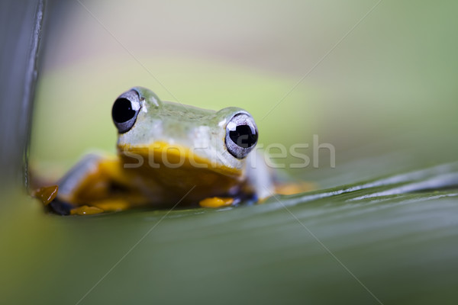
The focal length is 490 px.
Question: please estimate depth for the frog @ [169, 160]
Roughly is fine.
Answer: 3 inches

